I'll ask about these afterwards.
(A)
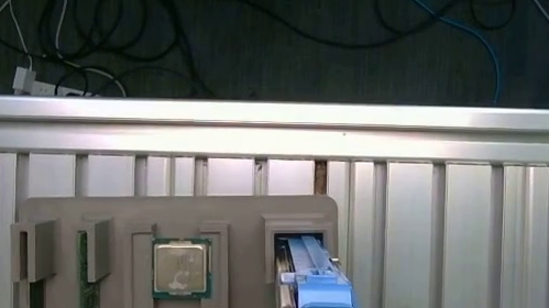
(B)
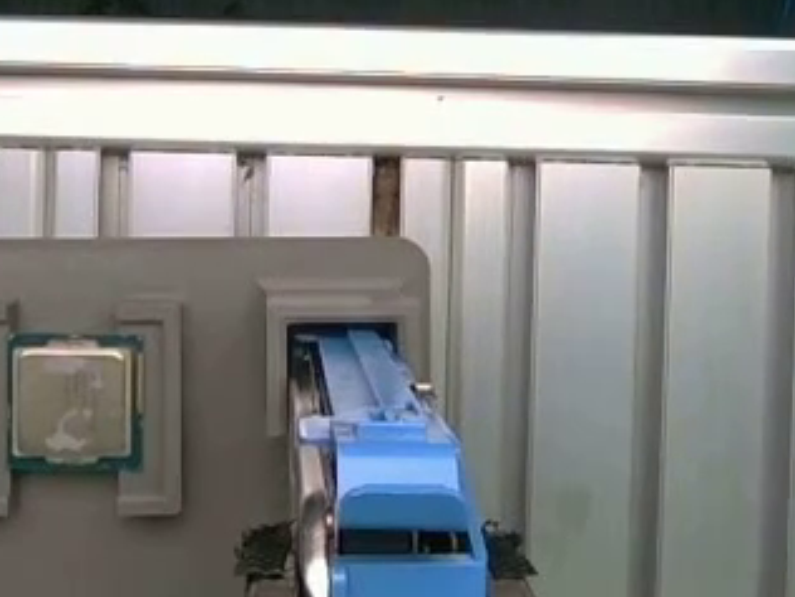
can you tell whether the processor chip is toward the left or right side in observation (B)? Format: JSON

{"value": "left"}

